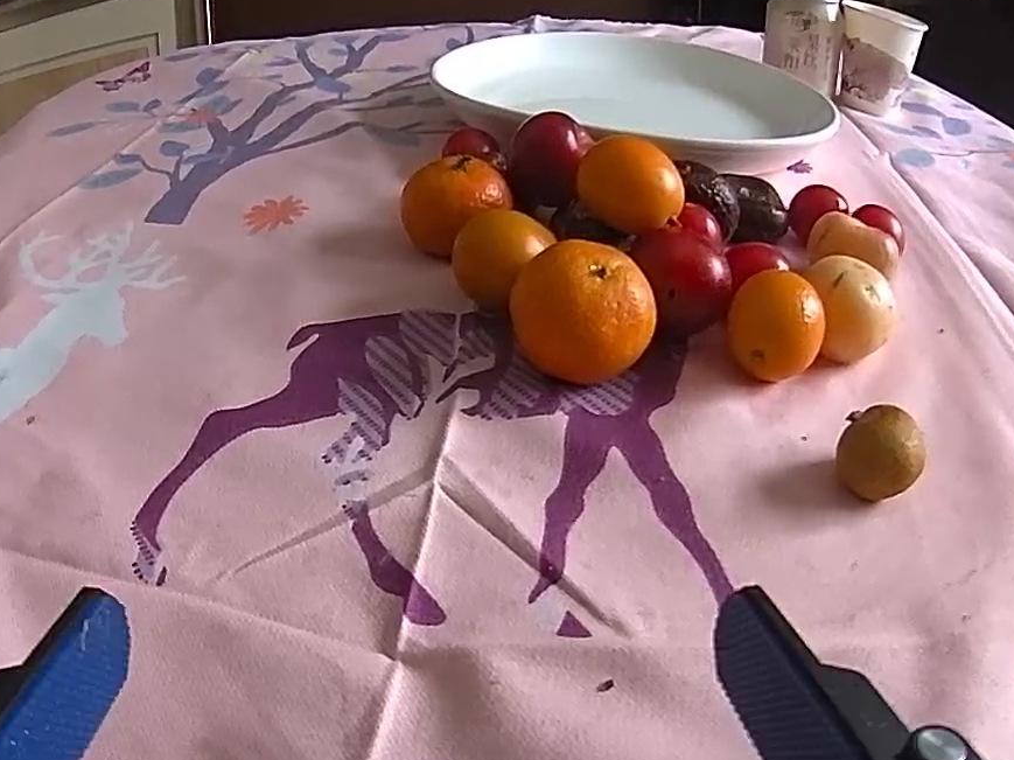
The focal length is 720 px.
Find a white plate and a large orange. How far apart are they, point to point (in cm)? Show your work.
White plate: pixel (738, 114), depth ~ 43.2 cm
Large orange: pixel (582, 309), depth ~ 21.1 cm
Offset in the image plane ~ 23.9 cm
Depth offset = 43.2 - 21.1 = 22.1 cm
Total distance = sqrt(offset in the image plane**2 + depth offset**2) = sqrt(23.9**2 + 22.1**2) = 32.6 cm
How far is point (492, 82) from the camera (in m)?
0.456
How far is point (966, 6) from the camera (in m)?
0.923
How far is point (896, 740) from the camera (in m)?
0.064
